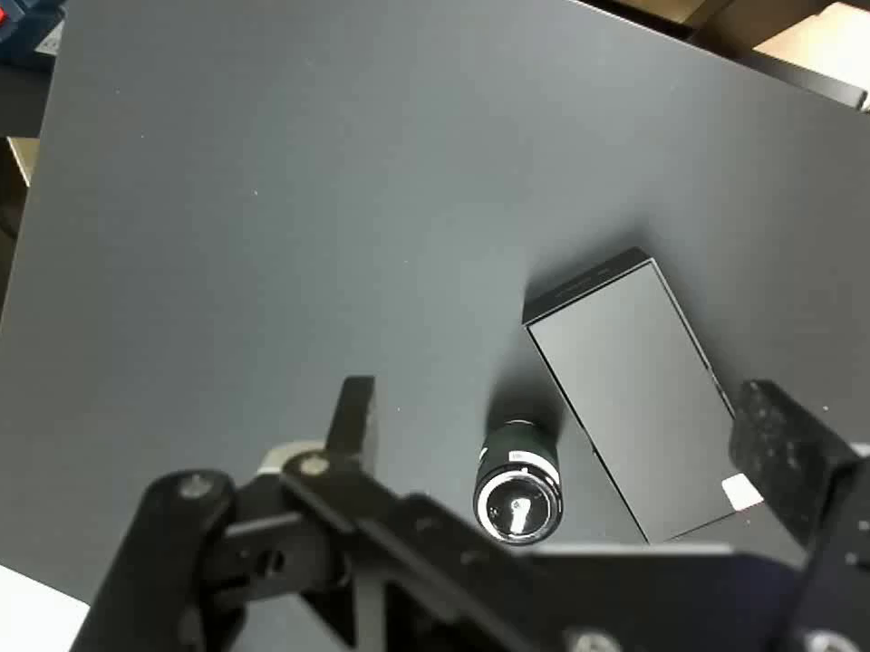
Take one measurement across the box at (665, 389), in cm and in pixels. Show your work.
Actual size ≈ 9.8 cm
Opposite edges: (586, 431), (709, 366)
Size in the image = √((709 − 586)² + (431 − 366)²) = 139 px
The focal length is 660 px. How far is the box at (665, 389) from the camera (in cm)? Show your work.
Depth = focal length × actual size ÷ size in the image = 660 × 9.8 ÷ 139 = 46.5 cm
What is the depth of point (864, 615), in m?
0.074
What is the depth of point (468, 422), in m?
0.583
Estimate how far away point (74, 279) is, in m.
0.608
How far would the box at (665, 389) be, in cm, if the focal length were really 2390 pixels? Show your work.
Depth = focal length × actual size ÷ size in the image = 2390 × 9.8 ÷ 139 = 168.5 cm
